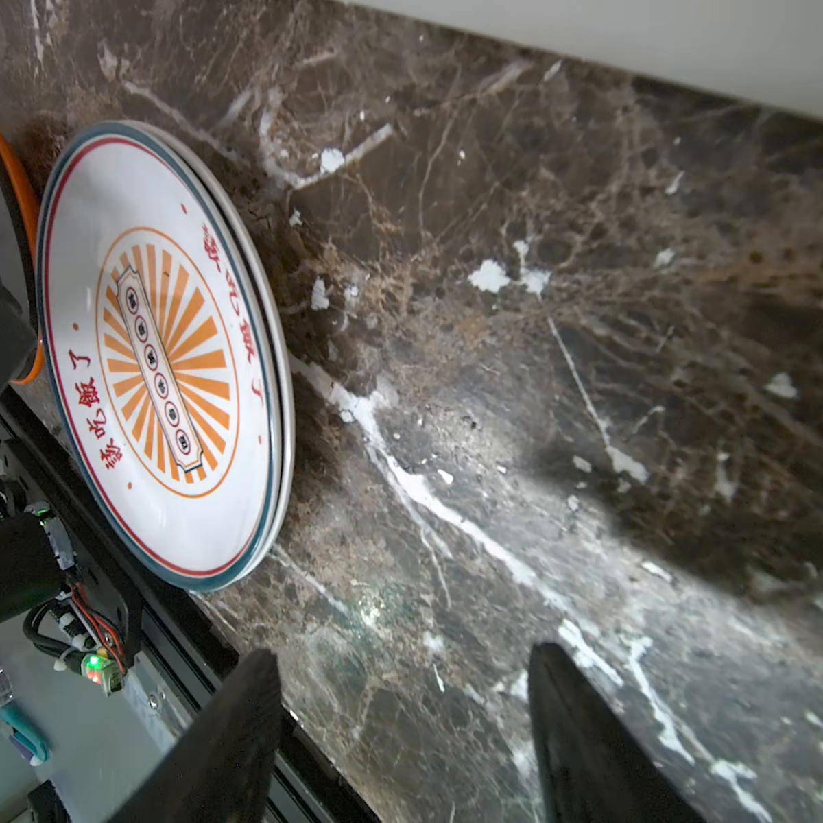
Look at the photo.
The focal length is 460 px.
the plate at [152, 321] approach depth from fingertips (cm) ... 14.0
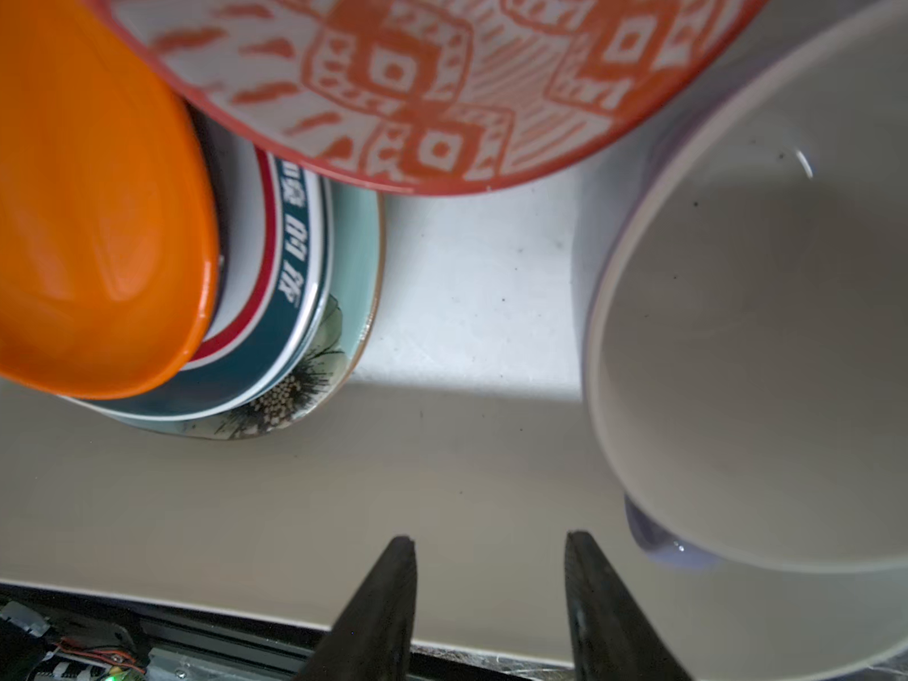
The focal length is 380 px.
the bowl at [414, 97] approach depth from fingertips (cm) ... 2.9
